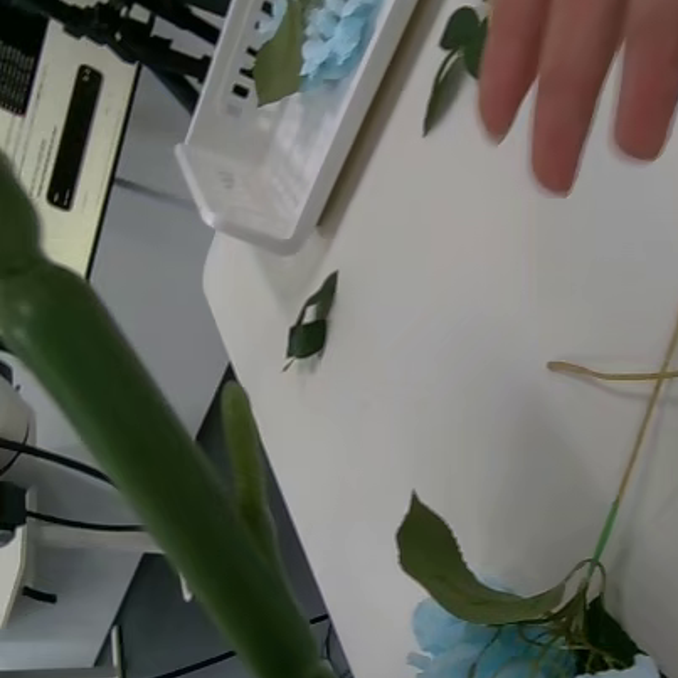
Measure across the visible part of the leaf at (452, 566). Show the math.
Physical size ≈ 8.4 cm
Endpoints: (398, 533), (538, 618)
Size in pixels = √((538 - 398)² + (618 - 533)²) = 164 px
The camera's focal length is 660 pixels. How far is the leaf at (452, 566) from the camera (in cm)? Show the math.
Distance = focal length · physical size / size in pixels = 660 · 8.4 / 164 = 33.8 cm
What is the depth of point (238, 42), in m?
0.800
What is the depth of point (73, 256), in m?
1.883
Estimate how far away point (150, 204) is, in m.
2.385
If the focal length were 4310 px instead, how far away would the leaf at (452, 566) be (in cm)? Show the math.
Distance = focal length · physical size / size in pixels = 4310 · 8.4 / 164 = 220.8 cm
